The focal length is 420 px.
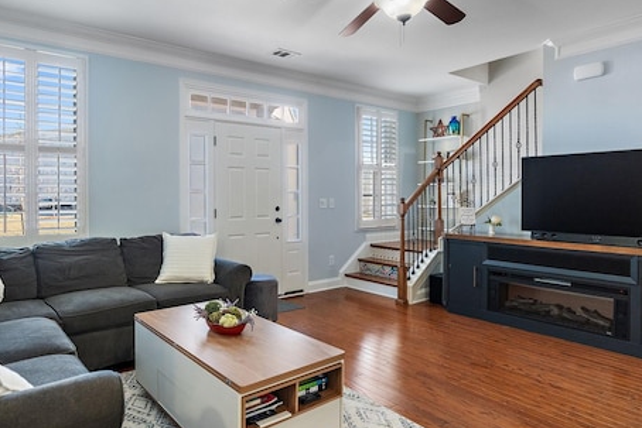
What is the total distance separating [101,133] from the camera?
3700mm

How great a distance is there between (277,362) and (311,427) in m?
0.35

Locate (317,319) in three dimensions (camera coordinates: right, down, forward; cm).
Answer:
(-6, 110, 439)

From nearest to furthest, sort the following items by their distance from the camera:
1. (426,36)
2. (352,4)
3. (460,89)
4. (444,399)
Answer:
(444,399)
(352,4)
(426,36)
(460,89)

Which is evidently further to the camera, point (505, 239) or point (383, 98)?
point (383, 98)

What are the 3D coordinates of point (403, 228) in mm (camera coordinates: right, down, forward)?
(965, 165, 5204)

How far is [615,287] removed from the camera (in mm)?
3817

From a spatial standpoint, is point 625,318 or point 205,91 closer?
point 625,318

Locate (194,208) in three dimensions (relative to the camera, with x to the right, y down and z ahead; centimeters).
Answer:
(-141, -6, 448)

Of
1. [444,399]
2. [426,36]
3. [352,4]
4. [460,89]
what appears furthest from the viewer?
[460,89]

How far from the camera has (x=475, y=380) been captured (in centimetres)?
309

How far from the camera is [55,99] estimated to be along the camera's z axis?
3456mm

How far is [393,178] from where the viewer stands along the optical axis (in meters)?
6.72

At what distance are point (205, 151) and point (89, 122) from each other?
1240 millimetres

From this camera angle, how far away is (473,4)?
138 inches

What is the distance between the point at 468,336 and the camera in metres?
4.05

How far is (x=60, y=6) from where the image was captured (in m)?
3.08

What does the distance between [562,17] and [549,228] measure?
188cm

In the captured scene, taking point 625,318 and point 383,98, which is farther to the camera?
point 383,98

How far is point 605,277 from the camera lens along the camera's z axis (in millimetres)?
3862

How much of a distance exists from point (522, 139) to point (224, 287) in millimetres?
4024

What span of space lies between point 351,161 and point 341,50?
73.7 inches

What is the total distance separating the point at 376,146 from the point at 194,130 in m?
2.98
